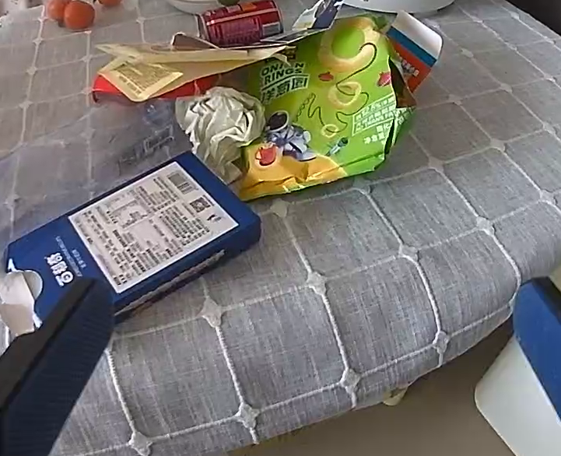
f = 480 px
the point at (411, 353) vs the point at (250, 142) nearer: The point at (411, 353).
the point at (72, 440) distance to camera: 25.4 cm.
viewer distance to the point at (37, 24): 54.8 cm.
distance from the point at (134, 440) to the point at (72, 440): 3.9 cm.
